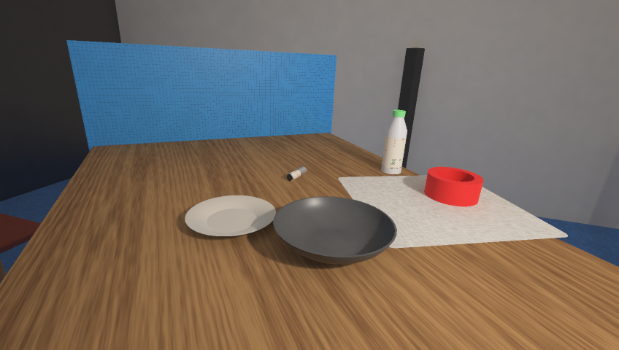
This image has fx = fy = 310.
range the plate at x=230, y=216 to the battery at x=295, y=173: 22.5 cm
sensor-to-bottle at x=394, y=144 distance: 77.4 cm
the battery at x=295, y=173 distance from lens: 72.9 cm
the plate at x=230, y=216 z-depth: 54.5 cm
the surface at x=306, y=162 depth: 86.4 cm
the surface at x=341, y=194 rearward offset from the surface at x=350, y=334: 34.1 cm
